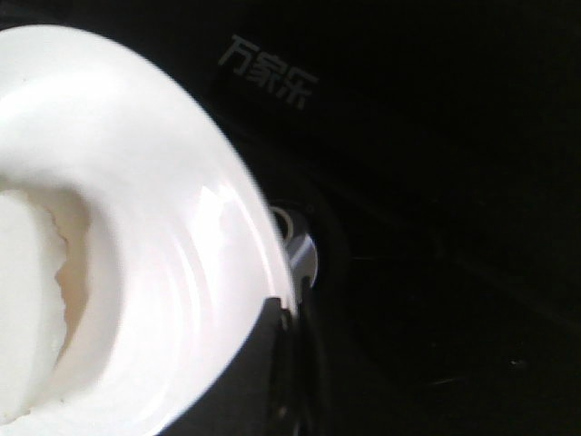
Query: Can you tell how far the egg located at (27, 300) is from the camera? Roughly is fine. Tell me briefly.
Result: From where the picture was taken, the egg located at (27, 300) is about 16 cm away.
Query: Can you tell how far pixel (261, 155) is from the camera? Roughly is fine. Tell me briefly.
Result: From where the picture was taken, pixel (261, 155) is about 19 cm away.
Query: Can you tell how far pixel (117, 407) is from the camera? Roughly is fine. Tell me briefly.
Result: From where the picture was taken, pixel (117, 407) is about 15 cm away.
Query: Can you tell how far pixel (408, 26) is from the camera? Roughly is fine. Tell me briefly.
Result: From where the picture was taken, pixel (408, 26) is about 18 cm away.
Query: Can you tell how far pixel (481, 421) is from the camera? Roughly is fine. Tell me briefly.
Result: From where the picture was taken, pixel (481, 421) is about 16 cm away.
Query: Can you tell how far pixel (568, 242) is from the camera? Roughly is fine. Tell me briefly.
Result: From where the picture was taken, pixel (568, 242) is about 16 cm away.
